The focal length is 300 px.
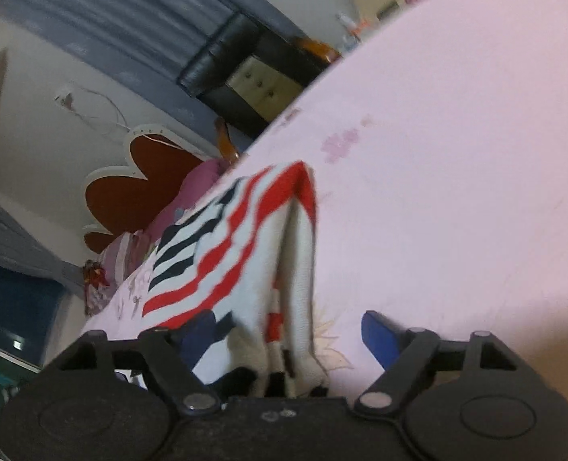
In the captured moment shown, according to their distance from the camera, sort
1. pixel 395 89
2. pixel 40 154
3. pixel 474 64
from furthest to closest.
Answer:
pixel 40 154 > pixel 395 89 > pixel 474 64

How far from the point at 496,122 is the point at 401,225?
3.82 inches

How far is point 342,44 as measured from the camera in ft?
4.104

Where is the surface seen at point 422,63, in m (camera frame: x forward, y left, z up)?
(0.225, -0.126, 0.156)

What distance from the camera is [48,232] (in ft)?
6.383

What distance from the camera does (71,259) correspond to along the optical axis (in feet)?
6.545

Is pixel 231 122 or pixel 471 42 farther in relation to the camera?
pixel 231 122

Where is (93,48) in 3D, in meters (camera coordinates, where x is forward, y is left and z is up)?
(1.056, 0.948, 0.919)

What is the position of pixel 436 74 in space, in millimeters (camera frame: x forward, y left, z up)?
(206, -128, 135)

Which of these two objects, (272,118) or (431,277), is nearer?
(431,277)

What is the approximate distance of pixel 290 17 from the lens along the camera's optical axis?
1177mm

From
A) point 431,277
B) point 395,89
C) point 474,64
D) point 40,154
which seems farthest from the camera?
point 40,154

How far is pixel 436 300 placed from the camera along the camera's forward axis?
5.51 inches

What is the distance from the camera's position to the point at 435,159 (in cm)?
17.8

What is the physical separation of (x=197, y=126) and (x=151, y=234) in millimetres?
789

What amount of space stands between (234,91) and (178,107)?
1.285 ft

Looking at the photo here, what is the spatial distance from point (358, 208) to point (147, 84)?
1469mm

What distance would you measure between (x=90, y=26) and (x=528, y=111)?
164.4 cm

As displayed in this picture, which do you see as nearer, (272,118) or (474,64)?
(474,64)

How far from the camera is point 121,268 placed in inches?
63.49

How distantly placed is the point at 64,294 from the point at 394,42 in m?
2.573

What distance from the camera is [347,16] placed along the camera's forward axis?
3.820 ft

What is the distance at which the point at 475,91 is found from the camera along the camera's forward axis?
0.554ft
